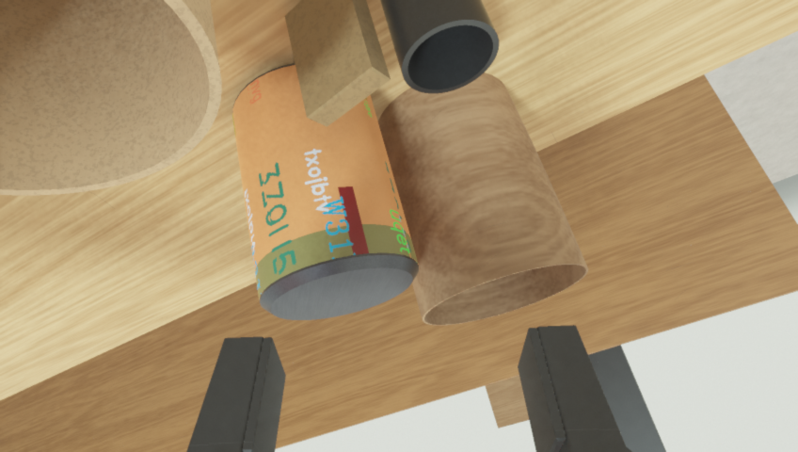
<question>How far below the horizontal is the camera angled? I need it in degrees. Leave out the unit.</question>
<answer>23</answer>
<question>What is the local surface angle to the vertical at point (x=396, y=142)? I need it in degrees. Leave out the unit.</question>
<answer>2</answer>
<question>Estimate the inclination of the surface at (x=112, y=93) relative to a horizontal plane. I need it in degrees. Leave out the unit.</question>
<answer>90</answer>
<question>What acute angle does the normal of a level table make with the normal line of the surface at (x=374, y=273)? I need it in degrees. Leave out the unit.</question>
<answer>0</answer>
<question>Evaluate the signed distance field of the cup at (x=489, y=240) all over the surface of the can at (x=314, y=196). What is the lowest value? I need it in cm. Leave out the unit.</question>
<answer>1</answer>
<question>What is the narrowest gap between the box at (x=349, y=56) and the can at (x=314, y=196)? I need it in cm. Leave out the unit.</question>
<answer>2</answer>
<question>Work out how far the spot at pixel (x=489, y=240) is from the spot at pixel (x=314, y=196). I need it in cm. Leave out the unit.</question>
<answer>8</answer>
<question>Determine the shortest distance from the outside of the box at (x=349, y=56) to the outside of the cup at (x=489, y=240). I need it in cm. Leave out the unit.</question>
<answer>7</answer>
